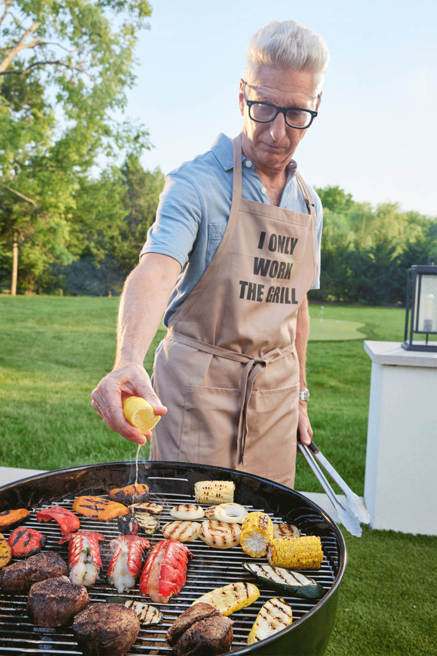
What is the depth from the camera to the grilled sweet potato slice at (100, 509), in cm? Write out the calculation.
Opposite edges: (74, 500), (127, 515)
Real span across the line of sight: about 12.5 cm
Span in the image = sqrt((127 - 74)^2 + (515 - 500)^2) = 55 px
Focal length: about 500 px
Depth = focal length * real span / span in the image = 500 * 12.5 / 55 = 113.6 cm
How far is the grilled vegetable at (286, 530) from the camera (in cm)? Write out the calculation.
Opposite edges: (273, 533), (300, 531)
Real span across the line of sight: about 5.8 cm
Span in the image = sqrt((300 - 273)^2 + (533 - 531)^2) = 27 px
Depth = focal length * real span / span in the image = 500 * 5.8 / 27 = 107.4 cm
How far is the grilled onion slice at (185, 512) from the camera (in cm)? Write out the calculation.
Opposite edges: (170, 511), (204, 511)
Real span across the line of sight: about 7.9 cm
Span in the image = 204 - 170 = 34 px
Depth = focal length * real span / span in the image = 500 * 7.9 / 34 = 116.2 cm
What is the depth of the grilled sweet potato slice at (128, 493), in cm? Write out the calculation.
Opposite edges: (109, 498), (149, 488)
Real span across the line of sight: about 9.9 cm
Span in the image = sqrt((149 - 109)^2 + (498 - 488)^2) = 41 px
Depth = focal length * real span / span in the image = 500 * 9.9 / 41 = 120.7 cm
